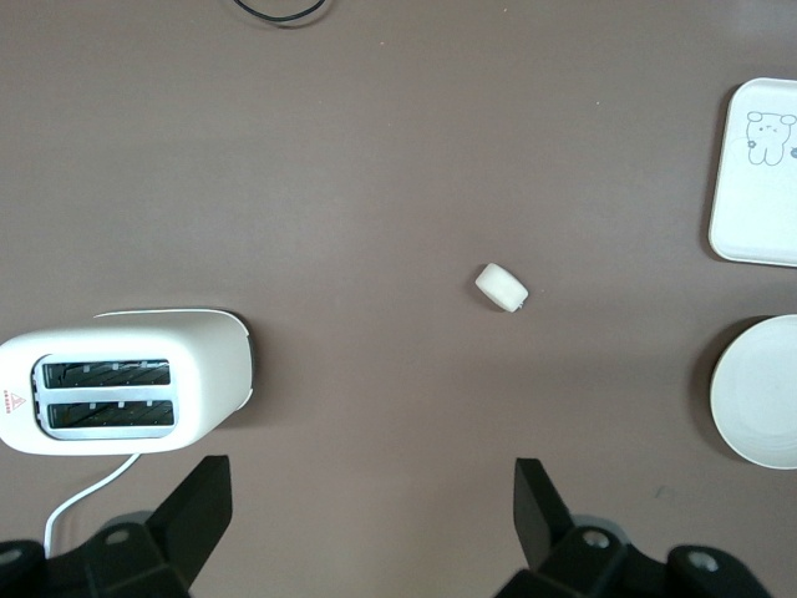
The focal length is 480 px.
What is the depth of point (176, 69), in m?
0.591
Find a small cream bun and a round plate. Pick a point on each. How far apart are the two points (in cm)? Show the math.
Small cream bun: pixel (503, 285), depth ≈ 57.8 cm
Round plate: pixel (756, 391), depth ≈ 61.9 cm
Gap in the image plane ≈ 36.3 cm
Depth gap = 61.9 - 57.8 = 4.1 cm
Distance = √(gap in the image plane² + depth gap²) = √(36.3² + 4.1²) = 36.5 cm
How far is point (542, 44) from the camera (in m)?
0.587
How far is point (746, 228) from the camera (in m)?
0.603
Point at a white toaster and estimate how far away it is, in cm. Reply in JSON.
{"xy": [117, 389], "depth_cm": 47.3}
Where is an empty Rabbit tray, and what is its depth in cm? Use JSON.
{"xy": [759, 175], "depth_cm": 59.7}
